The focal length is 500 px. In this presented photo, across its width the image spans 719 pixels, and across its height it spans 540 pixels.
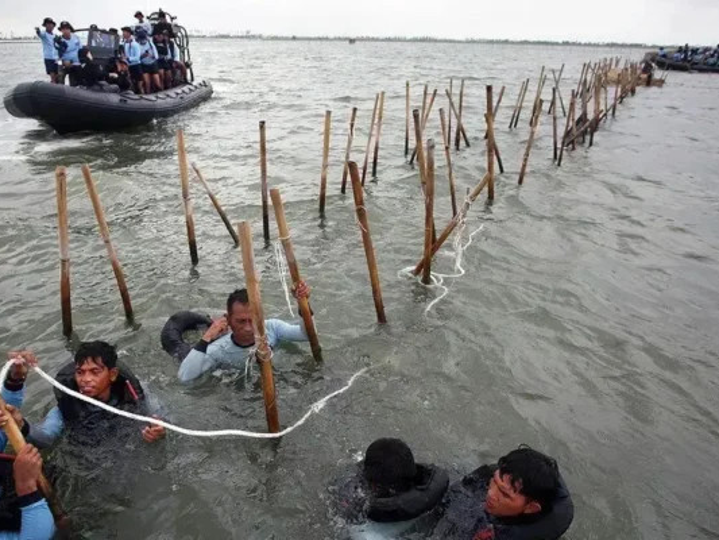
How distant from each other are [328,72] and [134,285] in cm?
4520

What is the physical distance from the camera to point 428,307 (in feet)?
23.2

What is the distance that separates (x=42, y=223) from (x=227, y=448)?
746cm

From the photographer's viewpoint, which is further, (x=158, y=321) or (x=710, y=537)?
(x=158, y=321)

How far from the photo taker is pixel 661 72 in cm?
5264

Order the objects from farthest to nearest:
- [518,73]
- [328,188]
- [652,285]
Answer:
[518,73] > [328,188] > [652,285]

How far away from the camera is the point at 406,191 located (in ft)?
39.8

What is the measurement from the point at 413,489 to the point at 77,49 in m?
18.8

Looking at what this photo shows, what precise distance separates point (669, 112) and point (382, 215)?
2312 cm

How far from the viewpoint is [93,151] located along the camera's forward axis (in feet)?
50.7

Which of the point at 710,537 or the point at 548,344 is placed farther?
the point at 548,344

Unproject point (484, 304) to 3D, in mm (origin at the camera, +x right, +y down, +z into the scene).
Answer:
(1784, 491, 7231)

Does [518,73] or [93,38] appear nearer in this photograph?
[93,38]

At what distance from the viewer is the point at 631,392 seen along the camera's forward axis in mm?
5459

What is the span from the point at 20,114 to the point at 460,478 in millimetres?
18065

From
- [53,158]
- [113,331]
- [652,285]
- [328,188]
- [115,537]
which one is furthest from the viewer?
[53,158]

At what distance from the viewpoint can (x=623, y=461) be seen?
15.1 feet

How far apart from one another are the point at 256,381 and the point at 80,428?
1.72 metres

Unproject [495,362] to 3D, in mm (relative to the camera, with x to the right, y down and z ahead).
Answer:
(1596, 1085, 5956)

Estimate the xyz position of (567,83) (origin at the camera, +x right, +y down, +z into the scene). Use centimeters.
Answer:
(1683, -1515, 4131)

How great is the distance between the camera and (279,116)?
76.7ft

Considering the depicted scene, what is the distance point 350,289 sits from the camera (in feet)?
24.7

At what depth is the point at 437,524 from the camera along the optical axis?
12.1 ft
